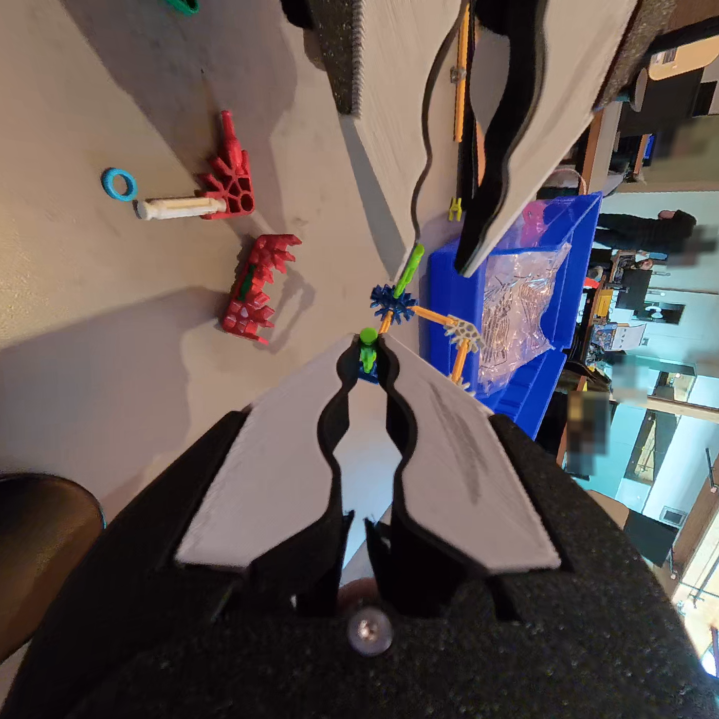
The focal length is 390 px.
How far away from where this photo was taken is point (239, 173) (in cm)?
16.4

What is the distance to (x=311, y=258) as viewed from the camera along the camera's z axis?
0.721 ft

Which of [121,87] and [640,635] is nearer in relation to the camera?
[640,635]

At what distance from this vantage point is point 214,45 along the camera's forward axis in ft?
0.505

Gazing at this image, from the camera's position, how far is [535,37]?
9.8 centimetres

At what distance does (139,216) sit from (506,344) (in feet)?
1.221

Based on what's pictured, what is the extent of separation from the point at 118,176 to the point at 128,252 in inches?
0.93

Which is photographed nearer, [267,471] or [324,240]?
[267,471]

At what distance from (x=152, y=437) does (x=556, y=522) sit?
150 mm

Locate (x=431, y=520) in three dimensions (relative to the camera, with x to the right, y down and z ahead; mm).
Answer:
(13, 29, 69)

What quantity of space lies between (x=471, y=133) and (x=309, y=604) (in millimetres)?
397

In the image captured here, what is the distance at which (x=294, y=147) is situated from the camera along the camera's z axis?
195 millimetres

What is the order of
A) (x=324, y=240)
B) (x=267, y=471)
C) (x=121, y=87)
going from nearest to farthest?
(x=267, y=471) < (x=121, y=87) < (x=324, y=240)

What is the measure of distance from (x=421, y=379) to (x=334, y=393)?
2.4 cm

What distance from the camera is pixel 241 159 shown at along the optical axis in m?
0.163

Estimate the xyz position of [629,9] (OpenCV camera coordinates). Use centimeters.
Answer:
(6.5, -8.3, 9.7)

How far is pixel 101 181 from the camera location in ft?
0.428

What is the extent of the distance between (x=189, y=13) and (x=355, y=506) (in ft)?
0.994

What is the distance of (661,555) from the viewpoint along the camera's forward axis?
2.023 m

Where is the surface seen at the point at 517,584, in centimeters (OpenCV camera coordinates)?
(2.5, 3.5, 5.8)

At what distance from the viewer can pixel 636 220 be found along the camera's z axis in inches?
175.68

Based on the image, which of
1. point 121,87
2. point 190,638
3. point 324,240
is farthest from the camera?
point 324,240
